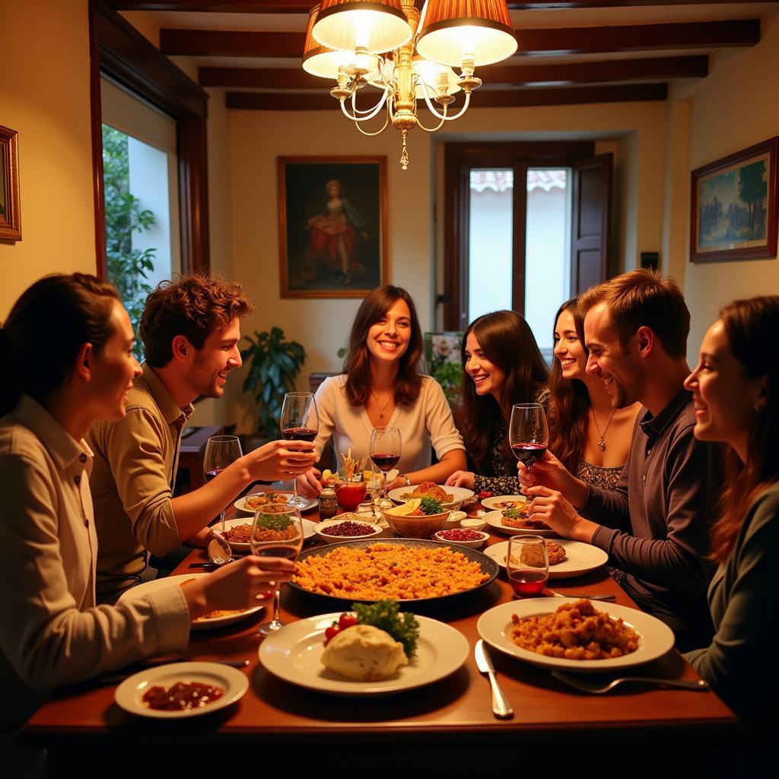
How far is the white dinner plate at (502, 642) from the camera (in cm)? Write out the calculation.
Edge pixels: (475, 625), (673, 647)
Real size parallel to the image plane ~ 33.0 cm
Apparent size = sqrt((673 - 475)**2 + (647 - 625)**2) = 199 px
Focal length ~ 770 px
Distance = focal length * real size / apparent size = 770 * 33.0 / 199 = 127.7 cm
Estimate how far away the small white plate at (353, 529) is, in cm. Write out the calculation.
Edge pixels: (315, 531), (379, 523)
Real size parallel to the image plane ~ 16.3 cm
Apparent size = sqrt((379 - 315)**2 + (531 - 523)**2) = 64 px
Distance = focal length * real size / apparent size = 770 * 16.3 / 64 = 196.1 cm
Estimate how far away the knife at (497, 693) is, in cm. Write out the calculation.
Edge pixels: (475, 642), (507, 719)
Real size parallel to the image plane ~ 12.3 cm
Apparent size = sqrt((507 - 475)**2 + (719 - 642)**2) = 83 px
Distance = focal length * real size / apparent size = 770 * 12.3 / 83 = 114.1 cm
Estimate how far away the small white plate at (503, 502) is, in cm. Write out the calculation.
Edge pixels: (480, 504), (526, 500)
Real size parallel to the image plane ~ 13.6 cm
Apparent size = sqrt((526 - 480)**2 + (504 - 500)**2) = 46 px
Distance = focal length * real size / apparent size = 770 * 13.6 / 46 = 227.7 cm
